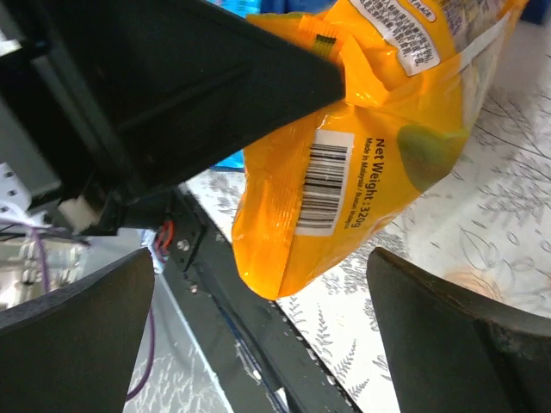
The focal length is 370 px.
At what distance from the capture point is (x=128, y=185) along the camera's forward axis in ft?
0.355

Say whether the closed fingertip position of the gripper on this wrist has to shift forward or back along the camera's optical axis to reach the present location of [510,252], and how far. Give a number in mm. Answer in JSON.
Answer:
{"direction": "forward", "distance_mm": 58}

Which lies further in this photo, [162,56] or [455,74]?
[455,74]

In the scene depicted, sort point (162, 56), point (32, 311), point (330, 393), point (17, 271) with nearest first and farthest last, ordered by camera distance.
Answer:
1. point (32, 311)
2. point (162, 56)
3. point (330, 393)
4. point (17, 271)

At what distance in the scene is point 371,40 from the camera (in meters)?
0.120

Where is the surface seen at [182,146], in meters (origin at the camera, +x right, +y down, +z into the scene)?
(-0.030, -0.019, 0.116)

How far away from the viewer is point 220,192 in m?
0.419

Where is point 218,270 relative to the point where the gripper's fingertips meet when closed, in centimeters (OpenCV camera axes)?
(-5.7, 5.0, 25.7)

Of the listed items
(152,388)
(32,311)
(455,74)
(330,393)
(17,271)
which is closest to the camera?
(32,311)

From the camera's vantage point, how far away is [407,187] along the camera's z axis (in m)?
0.161

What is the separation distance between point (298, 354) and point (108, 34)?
0.279 metres

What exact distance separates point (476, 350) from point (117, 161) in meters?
0.098

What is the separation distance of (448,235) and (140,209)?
0.357 meters

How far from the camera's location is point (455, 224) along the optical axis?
0.753 feet

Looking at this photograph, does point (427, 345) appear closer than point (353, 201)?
Yes

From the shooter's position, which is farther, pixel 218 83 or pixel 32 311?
pixel 218 83

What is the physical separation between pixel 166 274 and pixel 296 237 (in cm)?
37.5

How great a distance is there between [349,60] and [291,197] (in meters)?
0.053

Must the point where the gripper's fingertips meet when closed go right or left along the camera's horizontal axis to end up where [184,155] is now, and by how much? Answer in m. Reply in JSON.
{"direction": "left", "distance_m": 0.023}

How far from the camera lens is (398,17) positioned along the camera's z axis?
0.121 metres

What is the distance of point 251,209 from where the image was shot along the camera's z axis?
15.8 centimetres

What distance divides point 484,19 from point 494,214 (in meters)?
0.113

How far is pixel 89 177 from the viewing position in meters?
0.103

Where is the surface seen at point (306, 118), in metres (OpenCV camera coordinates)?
(0.011, -0.031, 0.131)

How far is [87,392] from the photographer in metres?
0.091

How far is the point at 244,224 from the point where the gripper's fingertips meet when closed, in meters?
0.021

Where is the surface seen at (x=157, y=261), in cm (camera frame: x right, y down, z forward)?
(-16.5, 7.8, 51.3)
